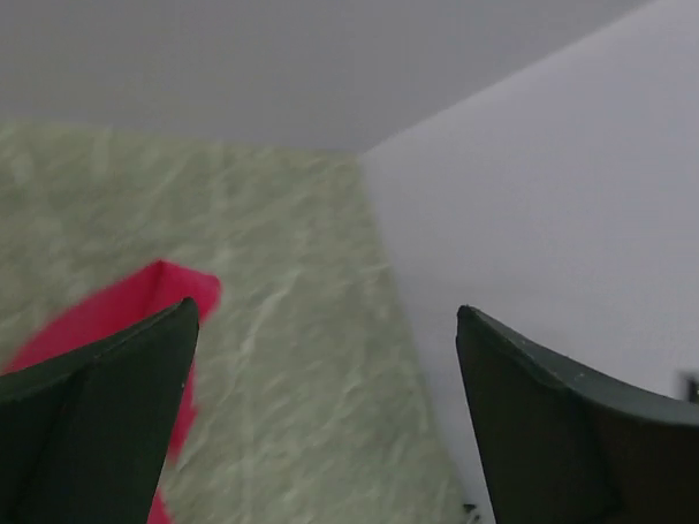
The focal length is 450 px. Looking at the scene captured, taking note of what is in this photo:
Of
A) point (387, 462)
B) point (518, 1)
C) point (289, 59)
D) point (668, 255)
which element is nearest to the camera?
point (289, 59)

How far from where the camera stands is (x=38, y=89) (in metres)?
0.382

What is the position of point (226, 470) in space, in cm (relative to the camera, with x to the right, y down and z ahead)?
(-13.7, 23.2, 49.8)

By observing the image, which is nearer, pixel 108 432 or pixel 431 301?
pixel 108 432

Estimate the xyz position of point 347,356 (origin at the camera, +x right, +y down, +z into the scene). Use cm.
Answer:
(-0.4, 15.2, 72.6)

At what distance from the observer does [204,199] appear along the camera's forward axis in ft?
1.947

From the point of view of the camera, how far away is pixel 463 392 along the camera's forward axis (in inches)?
32.64

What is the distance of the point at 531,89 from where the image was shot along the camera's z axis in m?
0.700

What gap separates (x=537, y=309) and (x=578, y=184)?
0.206m

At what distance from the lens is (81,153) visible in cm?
47.7

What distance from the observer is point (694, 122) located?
0.600 m

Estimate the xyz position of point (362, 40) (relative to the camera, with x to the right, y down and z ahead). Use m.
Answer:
(0.014, -0.244, 0.493)

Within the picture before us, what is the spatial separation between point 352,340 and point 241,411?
0.257 metres

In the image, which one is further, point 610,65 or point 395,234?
point 395,234

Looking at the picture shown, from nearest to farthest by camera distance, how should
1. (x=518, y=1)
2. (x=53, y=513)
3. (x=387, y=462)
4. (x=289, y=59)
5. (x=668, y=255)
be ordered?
(x=53, y=513) < (x=289, y=59) < (x=518, y=1) < (x=668, y=255) < (x=387, y=462)

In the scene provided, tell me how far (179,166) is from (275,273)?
0.646ft

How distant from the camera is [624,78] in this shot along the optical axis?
63.4cm

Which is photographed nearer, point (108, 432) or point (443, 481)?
point (108, 432)

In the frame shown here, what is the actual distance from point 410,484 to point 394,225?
45.5cm

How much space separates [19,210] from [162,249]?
14.6 cm

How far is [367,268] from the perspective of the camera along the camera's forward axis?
85.3 cm

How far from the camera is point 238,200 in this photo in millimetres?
643

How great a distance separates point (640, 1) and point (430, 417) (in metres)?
0.738
